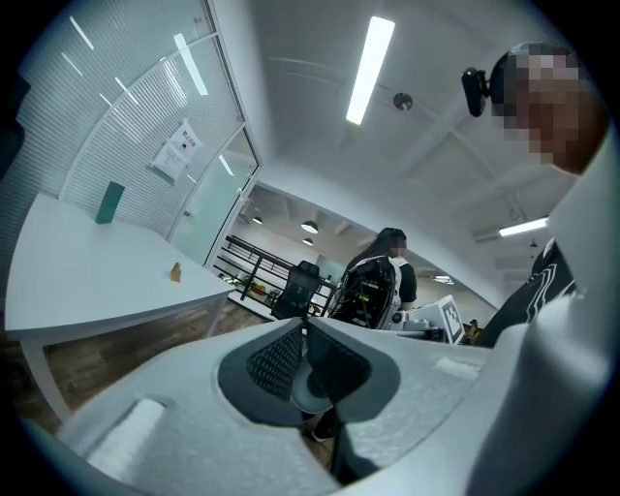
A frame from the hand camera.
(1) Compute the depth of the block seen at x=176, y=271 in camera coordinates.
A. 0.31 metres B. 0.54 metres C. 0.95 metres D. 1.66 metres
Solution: B
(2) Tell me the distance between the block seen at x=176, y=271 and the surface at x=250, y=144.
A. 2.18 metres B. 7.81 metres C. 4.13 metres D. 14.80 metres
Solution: A
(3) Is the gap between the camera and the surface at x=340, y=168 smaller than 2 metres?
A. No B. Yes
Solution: A
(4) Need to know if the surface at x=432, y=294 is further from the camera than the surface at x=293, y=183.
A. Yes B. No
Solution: A
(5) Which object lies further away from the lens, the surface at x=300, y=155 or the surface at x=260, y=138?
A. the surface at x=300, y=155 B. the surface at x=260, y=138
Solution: A
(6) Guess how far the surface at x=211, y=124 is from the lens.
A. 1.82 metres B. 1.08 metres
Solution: B
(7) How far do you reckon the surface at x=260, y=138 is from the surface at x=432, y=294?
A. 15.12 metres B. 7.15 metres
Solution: B
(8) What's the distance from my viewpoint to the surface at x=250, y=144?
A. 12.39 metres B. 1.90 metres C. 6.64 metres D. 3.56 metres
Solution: B
